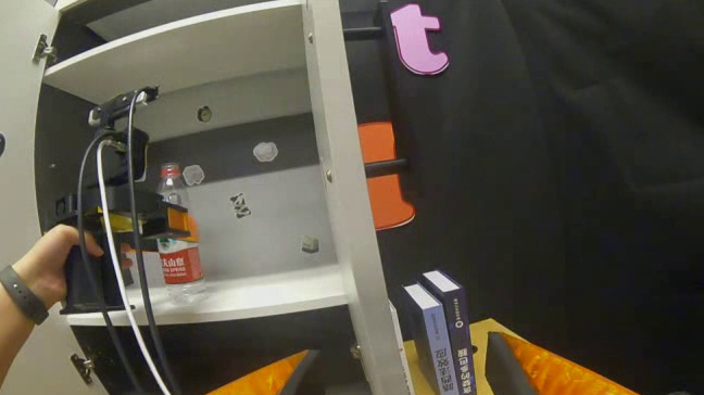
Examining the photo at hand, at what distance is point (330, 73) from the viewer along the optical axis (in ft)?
0.545

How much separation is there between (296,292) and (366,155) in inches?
20.90

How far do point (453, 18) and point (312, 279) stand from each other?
98.7 centimetres

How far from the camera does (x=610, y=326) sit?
0.733 metres

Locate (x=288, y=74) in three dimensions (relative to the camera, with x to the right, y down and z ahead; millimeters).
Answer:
(-154, -323, 756)

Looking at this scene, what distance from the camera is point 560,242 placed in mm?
917

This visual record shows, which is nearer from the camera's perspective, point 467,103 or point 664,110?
point 664,110

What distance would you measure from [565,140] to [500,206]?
12.45 inches

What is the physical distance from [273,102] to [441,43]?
56.9cm

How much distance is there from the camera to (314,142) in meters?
0.773

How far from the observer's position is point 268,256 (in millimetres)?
769

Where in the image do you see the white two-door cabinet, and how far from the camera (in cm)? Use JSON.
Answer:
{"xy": [185, 35], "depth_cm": 44.8}

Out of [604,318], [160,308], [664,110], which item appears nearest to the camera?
[160,308]

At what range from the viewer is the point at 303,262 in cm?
77.4

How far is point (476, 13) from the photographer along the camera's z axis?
96.8 centimetres

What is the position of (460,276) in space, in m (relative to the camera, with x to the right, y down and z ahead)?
(0.301, 0.254, 0.923)

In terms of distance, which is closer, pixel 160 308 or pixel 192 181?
pixel 160 308

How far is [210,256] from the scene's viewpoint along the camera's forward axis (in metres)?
0.758
